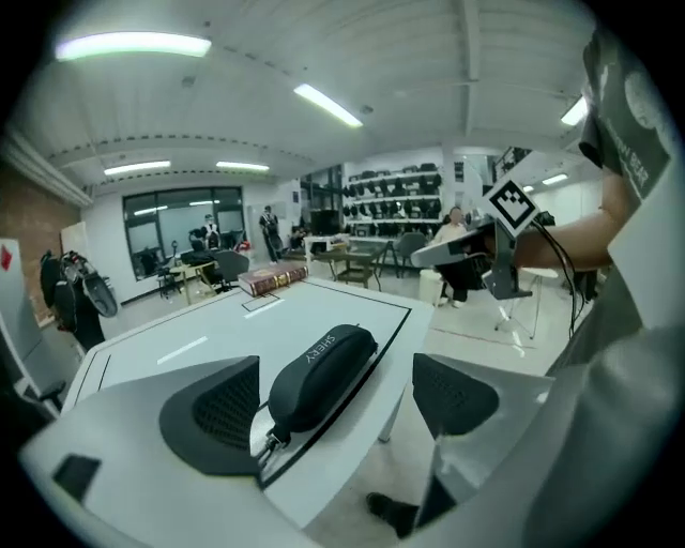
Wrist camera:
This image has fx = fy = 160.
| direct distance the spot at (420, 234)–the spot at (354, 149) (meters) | 2.85 |
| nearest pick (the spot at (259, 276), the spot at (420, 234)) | spot at (259, 276) |
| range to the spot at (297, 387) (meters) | 0.13 |
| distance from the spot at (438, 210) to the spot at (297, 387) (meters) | 3.09 |
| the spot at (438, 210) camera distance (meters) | 2.43 |
